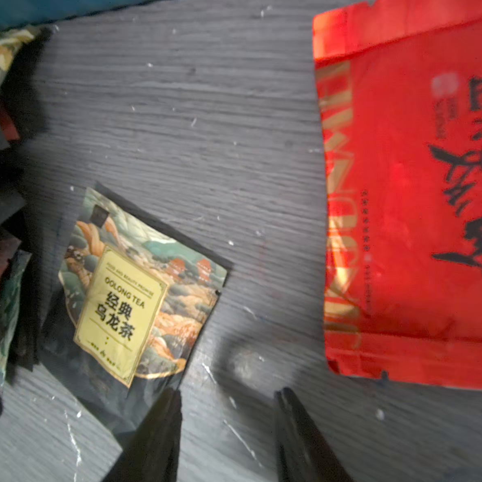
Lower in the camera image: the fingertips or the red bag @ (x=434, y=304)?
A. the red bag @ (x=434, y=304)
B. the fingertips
B

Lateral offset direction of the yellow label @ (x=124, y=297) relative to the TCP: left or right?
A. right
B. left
B

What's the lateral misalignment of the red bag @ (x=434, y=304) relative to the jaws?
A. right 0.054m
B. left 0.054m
A

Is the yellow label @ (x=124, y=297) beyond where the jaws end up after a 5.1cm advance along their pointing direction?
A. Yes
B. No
B

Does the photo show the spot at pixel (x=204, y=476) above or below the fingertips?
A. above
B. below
B

